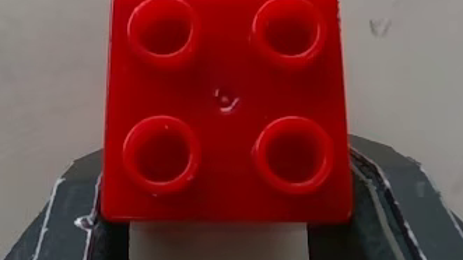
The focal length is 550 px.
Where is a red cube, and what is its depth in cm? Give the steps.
Position in the image: (227, 113)
Opposite edges: (107, 107), (344, 107)
Span in pixels = 344 − 107 = 237 px
True span ≈ 3.3 cm
Depth = focal length × true span / span in pixels = 550 × 3.3 / 237 = 7.7 cm
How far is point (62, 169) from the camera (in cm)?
10.2
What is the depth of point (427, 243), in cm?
6.4
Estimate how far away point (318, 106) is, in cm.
7.6
